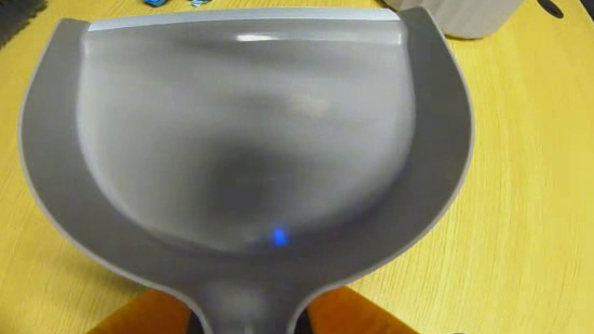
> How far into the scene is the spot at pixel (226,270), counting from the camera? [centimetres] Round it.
14
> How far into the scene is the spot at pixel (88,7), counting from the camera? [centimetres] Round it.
27
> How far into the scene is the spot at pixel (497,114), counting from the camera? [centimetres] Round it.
28
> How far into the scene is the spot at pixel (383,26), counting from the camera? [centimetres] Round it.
17
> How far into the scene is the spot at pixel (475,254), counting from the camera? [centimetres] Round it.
23
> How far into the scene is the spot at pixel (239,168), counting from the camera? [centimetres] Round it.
16
